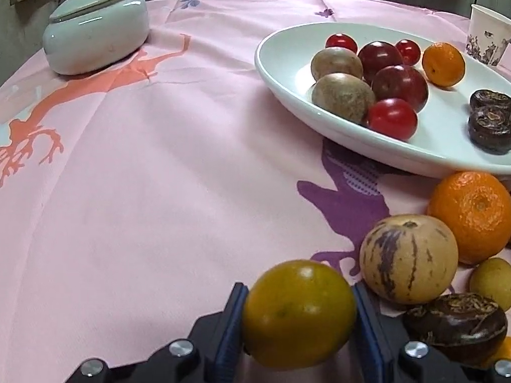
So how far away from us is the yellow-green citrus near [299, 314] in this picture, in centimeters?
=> approximately 9.0 centimeters
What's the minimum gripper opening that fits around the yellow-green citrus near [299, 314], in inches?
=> approximately 1.5 inches
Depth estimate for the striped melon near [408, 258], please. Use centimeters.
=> approximately 10.6 centimeters
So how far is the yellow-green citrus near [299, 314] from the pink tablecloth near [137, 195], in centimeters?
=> approximately 11.7 centimeters
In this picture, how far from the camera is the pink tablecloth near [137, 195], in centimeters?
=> approximately 15.5 centimeters
